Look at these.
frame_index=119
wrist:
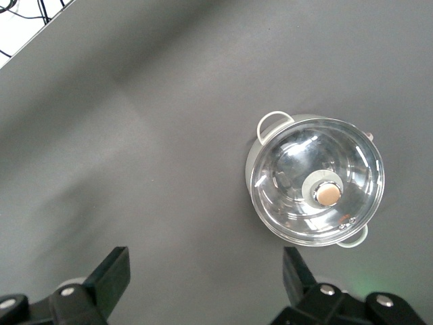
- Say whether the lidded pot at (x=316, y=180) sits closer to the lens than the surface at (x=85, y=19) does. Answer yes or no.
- yes
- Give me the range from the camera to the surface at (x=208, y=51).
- 22.1 inches
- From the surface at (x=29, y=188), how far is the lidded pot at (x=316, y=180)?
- 25.8 inches
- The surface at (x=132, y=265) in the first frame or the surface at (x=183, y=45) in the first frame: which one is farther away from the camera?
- the surface at (x=132, y=265) in the first frame
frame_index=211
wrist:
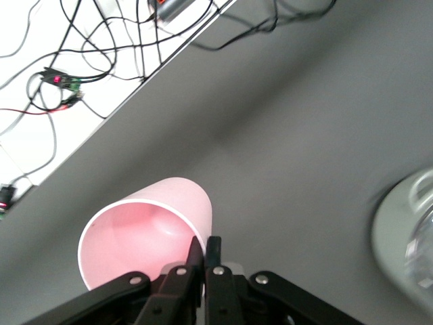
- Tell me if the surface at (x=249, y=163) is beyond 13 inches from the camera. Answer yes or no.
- yes
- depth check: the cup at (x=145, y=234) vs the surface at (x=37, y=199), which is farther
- the surface at (x=37, y=199)
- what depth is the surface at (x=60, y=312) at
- 3.6 inches
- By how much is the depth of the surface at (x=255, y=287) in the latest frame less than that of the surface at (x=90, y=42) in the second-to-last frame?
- 18.2 inches
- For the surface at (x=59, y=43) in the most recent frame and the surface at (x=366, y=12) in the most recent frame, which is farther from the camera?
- the surface at (x=59, y=43) in the most recent frame
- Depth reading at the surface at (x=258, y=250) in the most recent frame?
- 21.3 inches
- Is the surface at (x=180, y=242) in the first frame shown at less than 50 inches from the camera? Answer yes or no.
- yes
